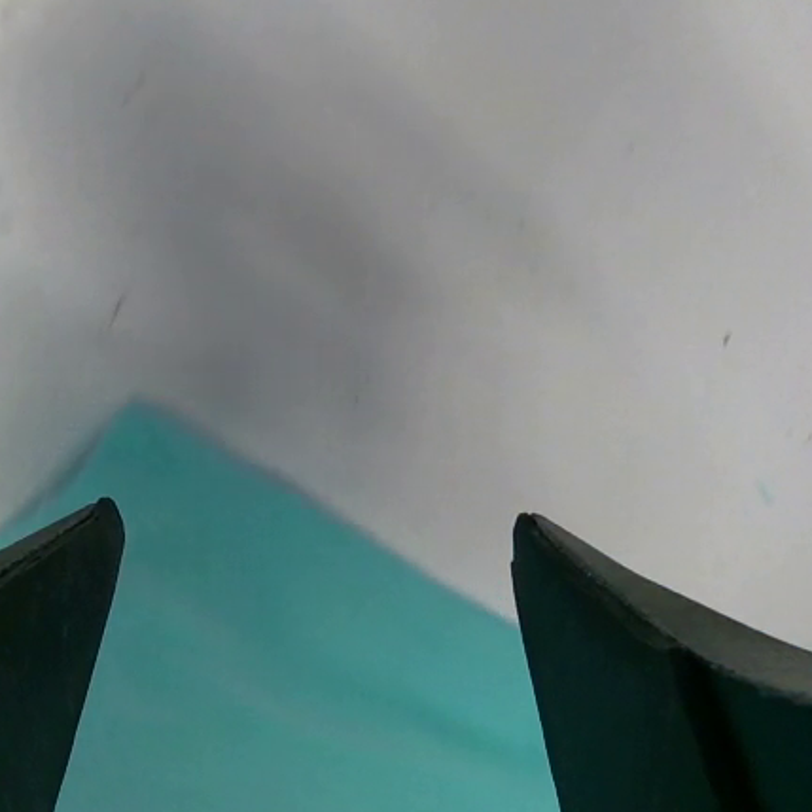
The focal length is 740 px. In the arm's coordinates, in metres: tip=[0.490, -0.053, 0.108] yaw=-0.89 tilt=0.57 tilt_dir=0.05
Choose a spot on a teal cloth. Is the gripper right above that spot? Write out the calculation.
Teal cloth: pixel (311, 718)
Going straight down, the gripper lands at: (221, 379)
Gap right in the picture ≈ 0.028 m
Gap up in the picture ≈ -0.151 m
Picture right, in the arm's axes = (cos(yaw), sin(yaw)) = (cos(-0.89), sin(-0.89)) = (0.629, -0.777)
Picture up, in the arm's axes = (-sin(yaw), cos(yaw)) = (0.777, 0.629)
Move = gap right × picture right + gap up × picture up = 0.028 × (0.629, -0.777) + (-0.151) × (0.777, 0.629) = (-0.100, -0.117) m
New position = tip + move = (0.490, -0.053) + (-0.100, -0.117) = (0.390, -0.170) m
Length of the move = √((-0.100)² + (-0.117)²) = 0.154 m
Lined up (within 0.02 m)? 0.154 ≥ 0.02, so no
